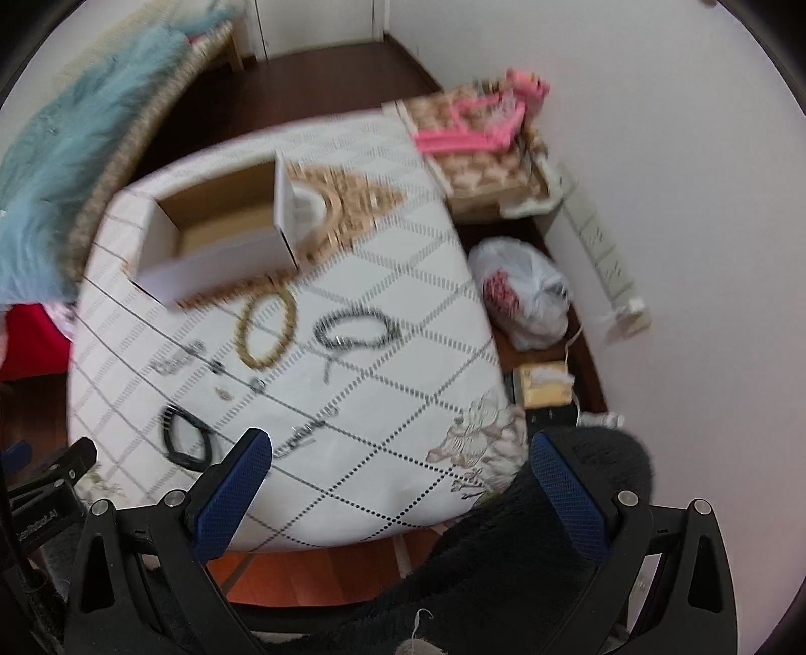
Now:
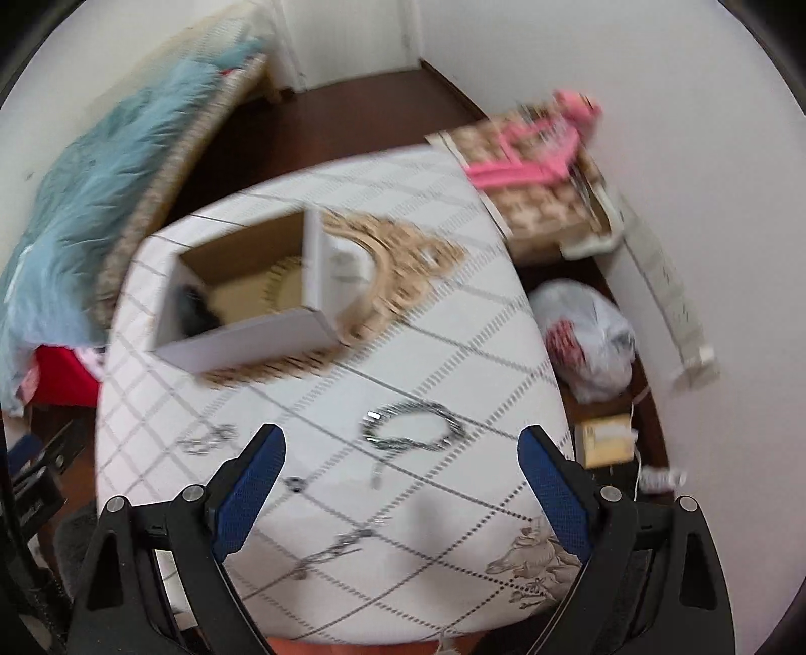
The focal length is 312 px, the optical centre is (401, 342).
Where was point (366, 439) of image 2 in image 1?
[317, 340]
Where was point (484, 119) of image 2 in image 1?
[439, 91]
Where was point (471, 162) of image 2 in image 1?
[421, 130]
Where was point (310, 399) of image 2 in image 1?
[269, 312]
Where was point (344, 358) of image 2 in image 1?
[299, 279]
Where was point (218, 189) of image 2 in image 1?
[177, 155]
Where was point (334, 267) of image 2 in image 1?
[293, 207]
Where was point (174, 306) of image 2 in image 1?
[153, 240]
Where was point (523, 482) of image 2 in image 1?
[452, 377]
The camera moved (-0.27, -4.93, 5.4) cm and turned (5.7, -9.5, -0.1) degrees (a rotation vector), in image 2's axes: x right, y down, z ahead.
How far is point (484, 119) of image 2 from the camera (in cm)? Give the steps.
Match in image 1: (439, 91)
Lens distortion: too large to triangulate
Depth ≈ 107.5 cm
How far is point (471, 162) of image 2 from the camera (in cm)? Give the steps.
Match in image 1: (421, 130)
Lens distortion: too large to triangulate
Depth ≈ 67.9 cm
